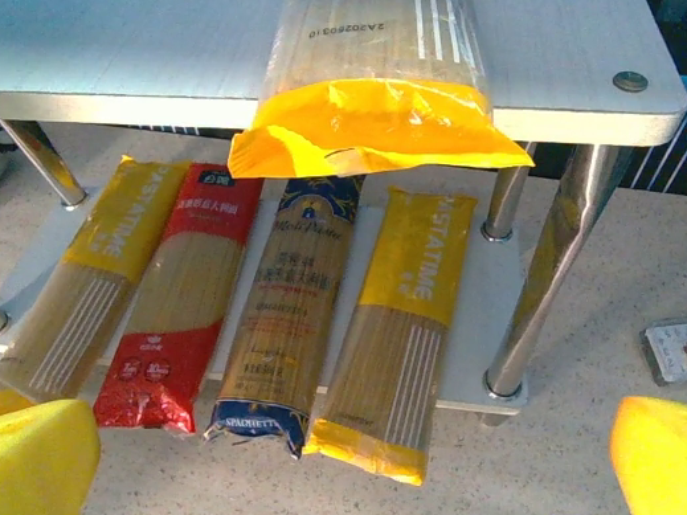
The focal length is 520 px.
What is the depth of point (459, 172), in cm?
65.3
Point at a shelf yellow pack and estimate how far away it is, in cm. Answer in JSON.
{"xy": [373, 425], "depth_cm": 37.9}
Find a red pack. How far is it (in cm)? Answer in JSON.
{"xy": [150, 389], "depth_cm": 39.5}
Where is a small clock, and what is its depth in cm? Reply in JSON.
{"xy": [682, 350], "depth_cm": 47.1}
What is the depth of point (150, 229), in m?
0.516
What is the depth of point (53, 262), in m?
0.523
